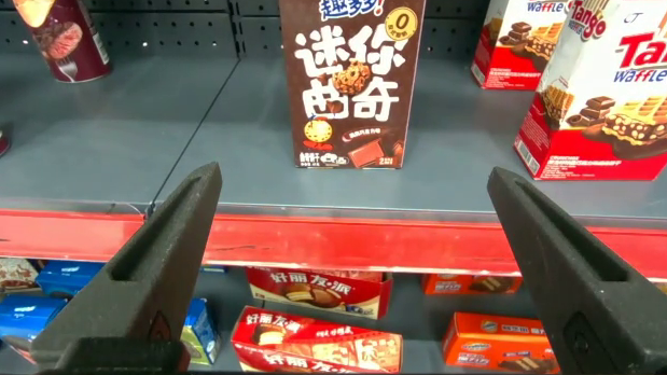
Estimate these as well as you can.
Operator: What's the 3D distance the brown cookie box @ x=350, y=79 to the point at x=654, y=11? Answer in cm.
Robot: Approximately 16.2 cm.
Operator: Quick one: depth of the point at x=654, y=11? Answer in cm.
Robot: The depth is 18.1 cm.
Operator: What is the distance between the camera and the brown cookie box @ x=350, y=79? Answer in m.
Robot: The depth is 0.217 m.
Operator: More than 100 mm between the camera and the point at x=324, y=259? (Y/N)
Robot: Y
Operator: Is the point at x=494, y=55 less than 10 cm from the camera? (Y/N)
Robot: N
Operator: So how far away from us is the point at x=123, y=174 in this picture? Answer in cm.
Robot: It's 27.9 cm away.
